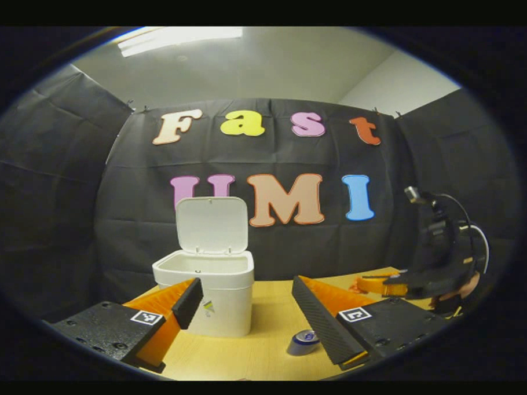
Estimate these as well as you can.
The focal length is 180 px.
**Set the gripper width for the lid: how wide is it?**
20.0 cm

